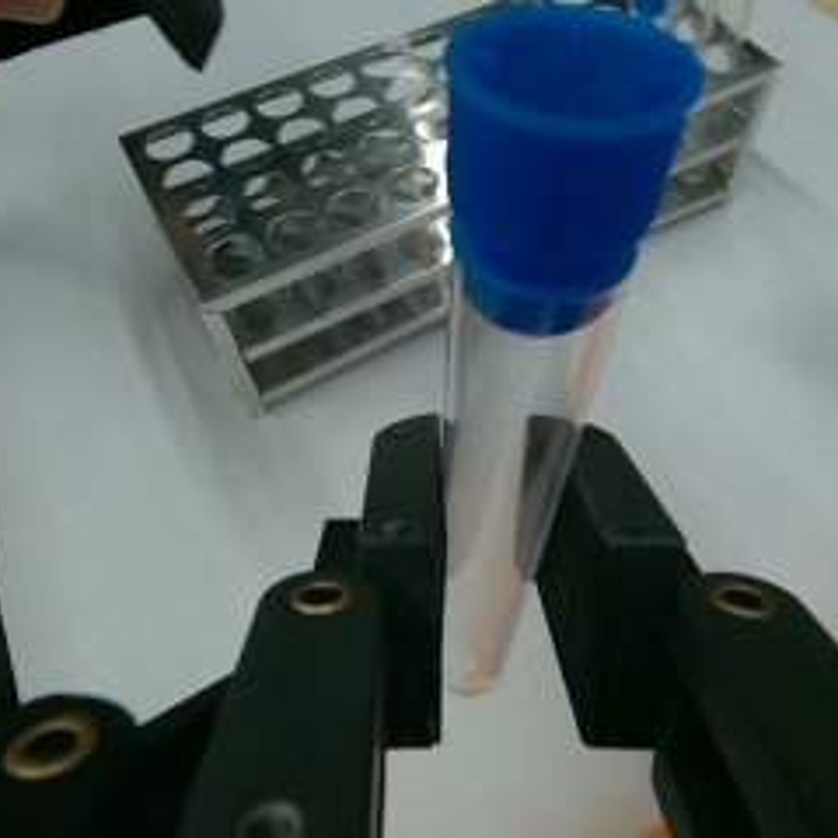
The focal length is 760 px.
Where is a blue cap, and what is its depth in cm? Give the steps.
Location: (574, 82)
Endpoints: (448, 171), (668, 171)
Size in the image = 668 - 448 = 220 px
Physical size: about 1.2 cm
Distance = focal length * physical size / size in the image = 760 * 1.2 / 220 = 4.1 cm
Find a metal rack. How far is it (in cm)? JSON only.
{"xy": [291, 172], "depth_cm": 28.1}
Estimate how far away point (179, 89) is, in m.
0.43
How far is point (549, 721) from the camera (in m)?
0.24
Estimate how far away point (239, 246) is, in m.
0.27
